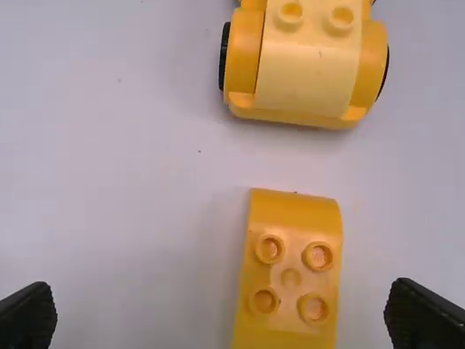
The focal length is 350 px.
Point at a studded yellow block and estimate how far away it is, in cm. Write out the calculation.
Position in the image: (289, 275)
Edges: (239, 276), (338, 288)
Size in pixels = sqrt((338 - 239)^2 + (288 - 276)^2) = 100 px
True size: about 3.2 cm
Distance from the camera = focal length * true size / size in pixels = 350 * 3.2 / 100 = 11.2 cm
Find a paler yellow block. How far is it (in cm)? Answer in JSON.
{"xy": [305, 53], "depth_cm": 11.2}
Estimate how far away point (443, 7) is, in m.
0.16
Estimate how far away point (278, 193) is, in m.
0.13
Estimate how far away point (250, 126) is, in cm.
14.7
